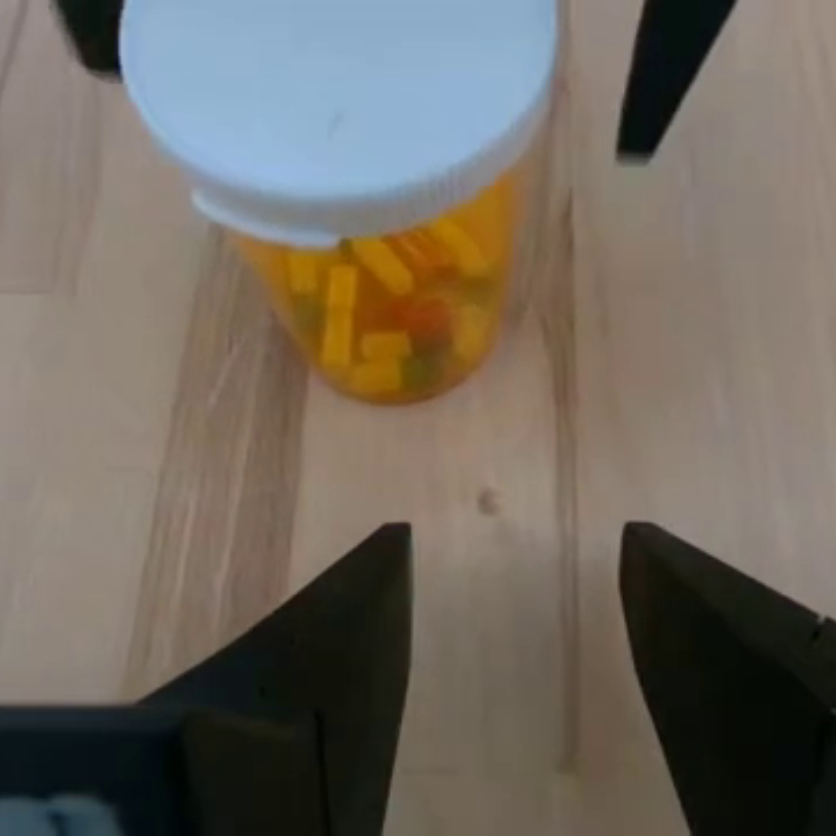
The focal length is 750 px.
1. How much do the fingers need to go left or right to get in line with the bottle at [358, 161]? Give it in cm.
left by 2cm
